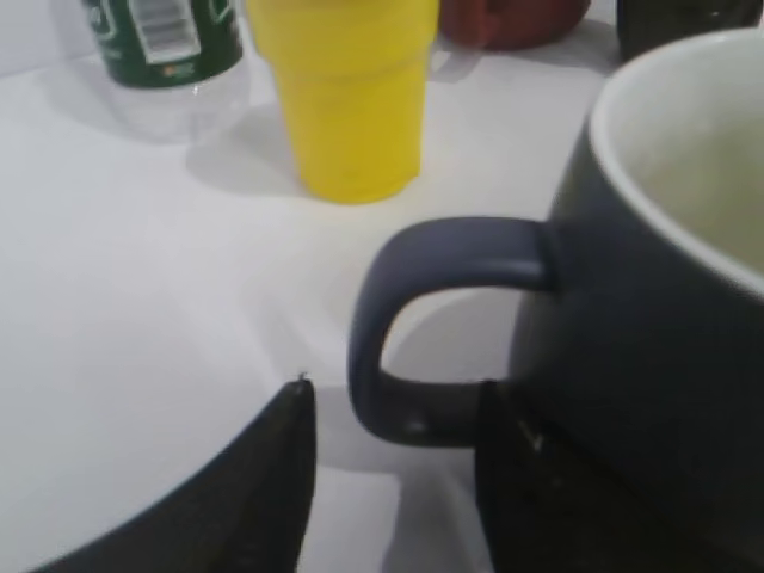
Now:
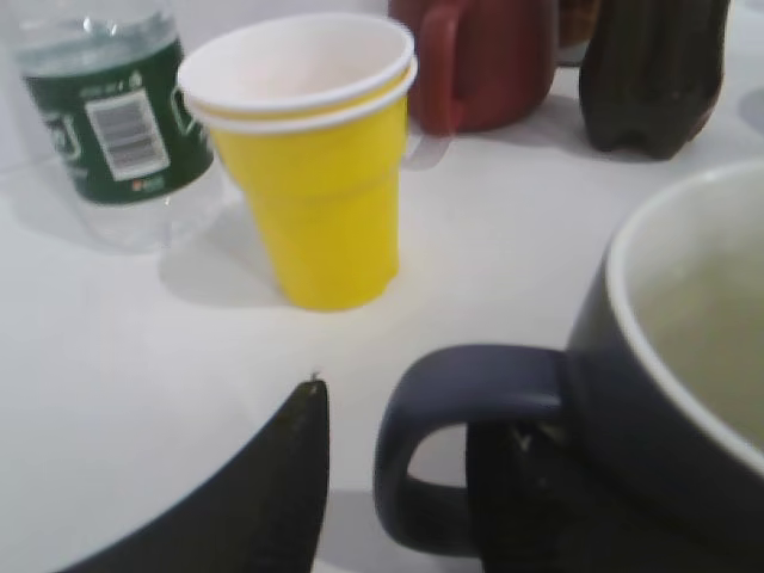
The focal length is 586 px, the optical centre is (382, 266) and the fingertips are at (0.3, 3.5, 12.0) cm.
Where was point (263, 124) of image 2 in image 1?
out of view
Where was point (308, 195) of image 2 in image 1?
[334, 71]
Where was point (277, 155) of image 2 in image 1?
[306, 23]
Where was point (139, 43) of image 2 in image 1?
out of view
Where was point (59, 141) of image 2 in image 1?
[94, 19]
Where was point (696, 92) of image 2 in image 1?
[737, 12]
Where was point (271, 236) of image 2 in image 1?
[296, 120]
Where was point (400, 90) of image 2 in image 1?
out of view
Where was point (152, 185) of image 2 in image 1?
[182, 72]
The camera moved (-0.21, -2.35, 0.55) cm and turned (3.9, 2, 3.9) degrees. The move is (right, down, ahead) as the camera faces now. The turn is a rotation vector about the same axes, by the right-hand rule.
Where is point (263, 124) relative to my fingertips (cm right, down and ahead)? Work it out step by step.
In image 1: out of view, so can't triangulate
Depth: about 15.5 cm
Right of the camera = (x - centre x) * depth / focal length = (263 - 382) * 15.5 / 586 = -3.1 cm
Down from the camera = (y - centre y) * depth / focal length = (124 - 266) * 15.5 / 586 = -3.8 cm
From the fingertips = (right, down, depth) - fingertips = (-3.1, -3.8, 15.5) - (0.3, 3.5, 12.0) = (-3.4, -7.3, 3.5) cm
Between the fingers? no
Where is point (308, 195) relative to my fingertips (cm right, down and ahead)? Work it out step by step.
In image 1: (334, 71)
Lens distortion: small
Without the rotation = (334, 71) rotated by (-3.9, -2, -3.9) degrees = (303, 118)
Shift in y = 118 - 195 = -77 px
Pixels from centre = 118 - 266 = -148 px
Depth = (focal length * move down - pixels from centre * move ahead) / shift = (586 * (-2.35) - (-148) * 0.55) / (-77) = (-1377.1 - (-81.4)) / (-77) = -1295.7 / (-77) = 16.8 cm
Right of the camera = (x - centre x) * depth / focal length = (308 - 382) * 16.8 / 586 = -2.1 cm
Down from the camera = (y - centre y) * depth / focal length = (195 - 266) * 16.8 / 586 = -2.0 cm
From the fingertips = (right, down, depth) - fingertips = (-2.1, -2.0, 16.8) - (0.3, 3.5, 12.0) = (-2.4, -5.5, 4.8) cm
Between the fingers? no
